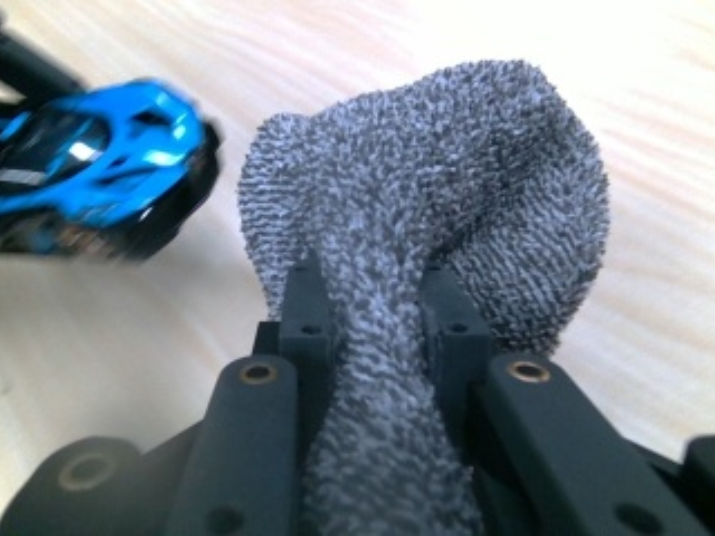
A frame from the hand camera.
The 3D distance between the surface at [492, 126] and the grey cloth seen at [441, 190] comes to 22mm.
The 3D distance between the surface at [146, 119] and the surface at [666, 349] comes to 200mm.
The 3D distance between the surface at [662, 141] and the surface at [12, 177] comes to 260mm.
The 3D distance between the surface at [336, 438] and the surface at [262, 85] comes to 253mm.
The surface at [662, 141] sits 225mm from the camera.
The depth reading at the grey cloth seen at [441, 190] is 104mm.
